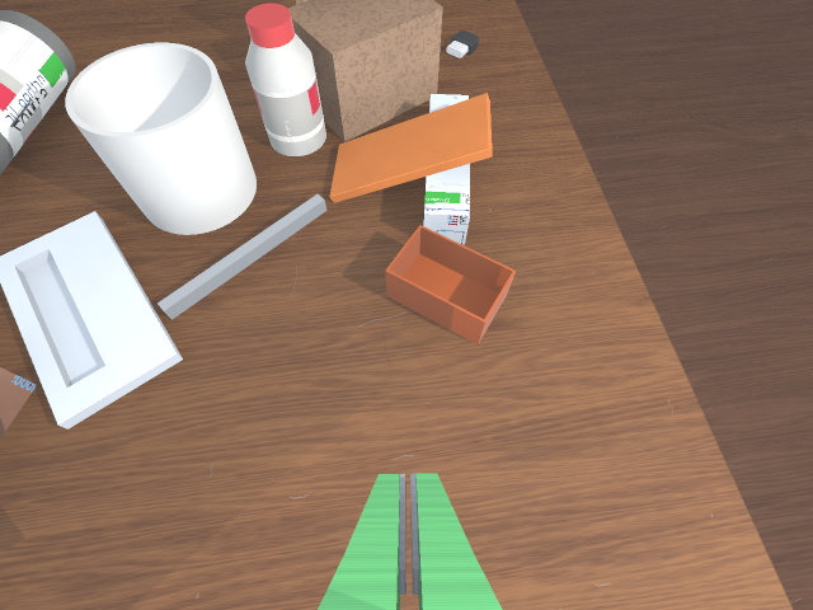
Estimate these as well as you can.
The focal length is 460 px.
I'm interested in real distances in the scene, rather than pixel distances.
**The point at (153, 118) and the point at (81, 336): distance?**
~166 mm.

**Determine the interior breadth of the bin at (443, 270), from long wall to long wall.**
~40 mm.

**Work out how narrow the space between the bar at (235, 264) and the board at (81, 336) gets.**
~5 mm.

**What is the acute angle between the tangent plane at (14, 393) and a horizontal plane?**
~90 deg.

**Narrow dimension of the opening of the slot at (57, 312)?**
~23 mm.

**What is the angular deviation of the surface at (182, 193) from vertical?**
~1 deg.

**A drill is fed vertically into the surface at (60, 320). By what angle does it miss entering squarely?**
~0 deg.

